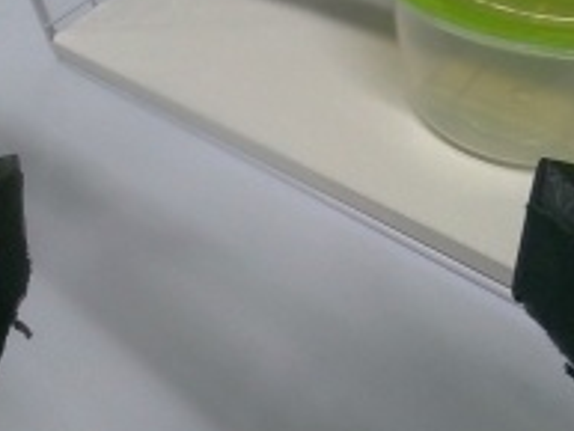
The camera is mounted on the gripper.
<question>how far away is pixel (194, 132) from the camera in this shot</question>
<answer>0.258 m.</answer>
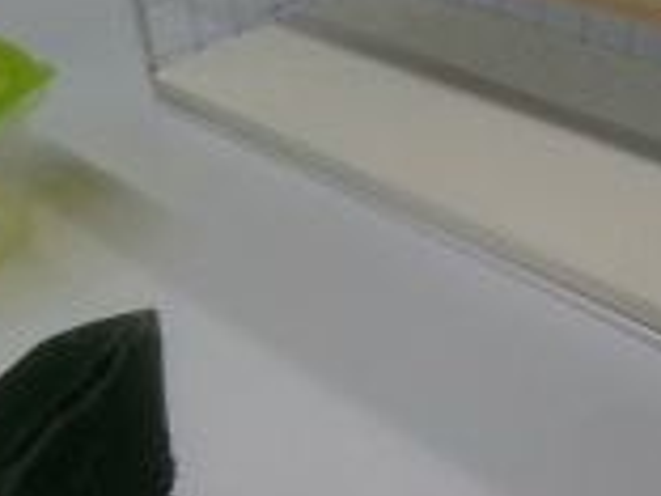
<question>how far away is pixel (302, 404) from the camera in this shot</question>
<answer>0.281 m.</answer>
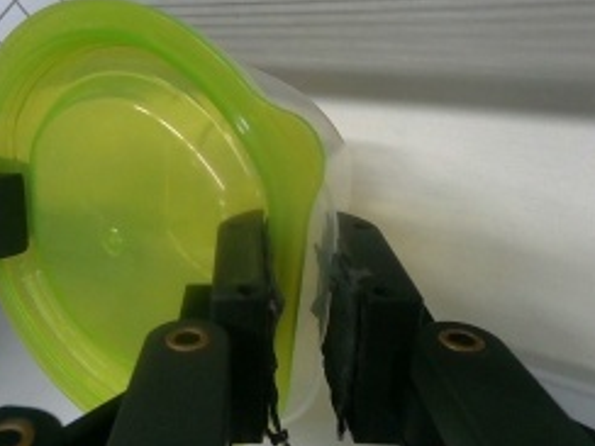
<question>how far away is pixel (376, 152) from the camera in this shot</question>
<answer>0.190 m.</answer>
